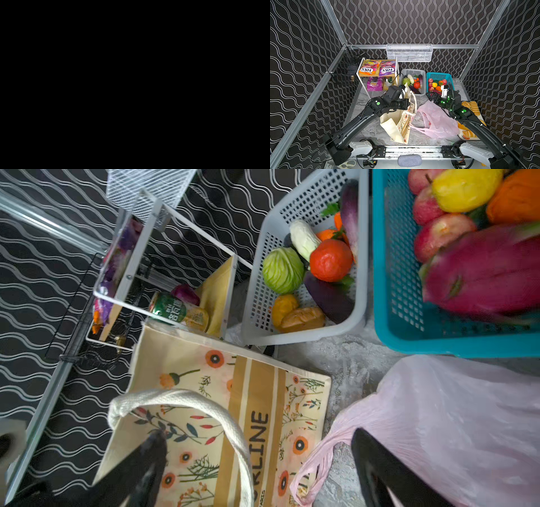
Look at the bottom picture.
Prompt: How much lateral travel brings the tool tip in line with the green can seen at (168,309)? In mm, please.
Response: 173 mm to the left, approximately.

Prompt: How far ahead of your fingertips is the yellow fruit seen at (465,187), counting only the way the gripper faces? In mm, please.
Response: 195 mm in the pointing direction.

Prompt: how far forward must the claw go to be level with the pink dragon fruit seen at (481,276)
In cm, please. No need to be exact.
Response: Something like 12 cm.

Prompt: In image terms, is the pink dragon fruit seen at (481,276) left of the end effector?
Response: Nope

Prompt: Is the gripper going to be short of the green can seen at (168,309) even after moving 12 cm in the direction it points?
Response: Yep

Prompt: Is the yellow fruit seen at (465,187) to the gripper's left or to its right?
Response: It's right for the yellow fruit seen at (465,187).

